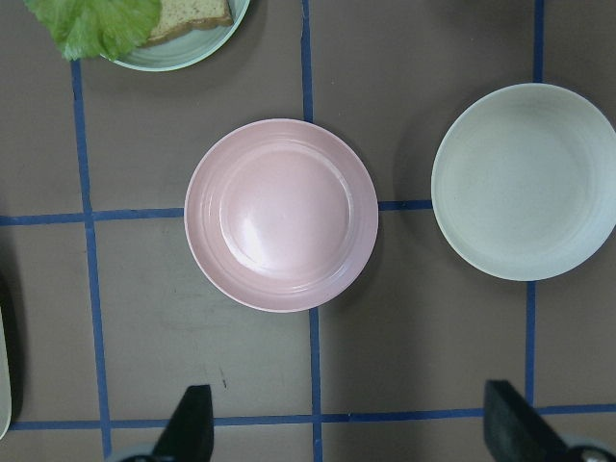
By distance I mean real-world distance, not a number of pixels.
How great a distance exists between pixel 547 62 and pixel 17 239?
0.601m

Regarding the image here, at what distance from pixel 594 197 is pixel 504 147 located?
0.109 m

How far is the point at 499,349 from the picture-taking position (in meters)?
0.502

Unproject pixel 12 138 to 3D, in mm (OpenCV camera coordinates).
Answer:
(-321, -102, 479)

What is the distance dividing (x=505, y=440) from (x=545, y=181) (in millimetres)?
411

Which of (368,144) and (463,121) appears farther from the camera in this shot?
(368,144)

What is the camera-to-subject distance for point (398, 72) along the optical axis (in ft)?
1.545

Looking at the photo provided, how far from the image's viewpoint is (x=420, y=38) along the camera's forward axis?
46.7cm

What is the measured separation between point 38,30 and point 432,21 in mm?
414

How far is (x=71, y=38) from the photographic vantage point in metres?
0.427

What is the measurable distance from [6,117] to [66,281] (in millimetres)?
187

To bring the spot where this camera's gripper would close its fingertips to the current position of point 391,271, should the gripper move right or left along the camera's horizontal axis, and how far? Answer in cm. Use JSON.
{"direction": "right", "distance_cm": 7.7}

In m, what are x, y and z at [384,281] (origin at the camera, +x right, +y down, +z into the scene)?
(0.082, 0.054, 0.495)

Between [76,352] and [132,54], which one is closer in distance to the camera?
[132,54]

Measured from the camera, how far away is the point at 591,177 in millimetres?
471

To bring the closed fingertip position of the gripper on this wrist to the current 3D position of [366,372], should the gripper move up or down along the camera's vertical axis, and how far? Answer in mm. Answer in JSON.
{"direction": "down", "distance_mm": 101}

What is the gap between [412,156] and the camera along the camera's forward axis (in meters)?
0.481

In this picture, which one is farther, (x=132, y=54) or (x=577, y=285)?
(x=577, y=285)

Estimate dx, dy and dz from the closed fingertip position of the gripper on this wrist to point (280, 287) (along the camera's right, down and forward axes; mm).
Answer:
(-45, 2, 329)

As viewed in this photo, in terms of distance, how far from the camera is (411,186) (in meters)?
0.484

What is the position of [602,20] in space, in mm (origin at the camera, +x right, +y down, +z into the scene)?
(305, -222, 464)

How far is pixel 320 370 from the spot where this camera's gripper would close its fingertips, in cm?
35.9

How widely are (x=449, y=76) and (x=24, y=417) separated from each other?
1.999ft

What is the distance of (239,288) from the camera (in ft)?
1.602

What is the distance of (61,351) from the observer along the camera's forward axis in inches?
19.82
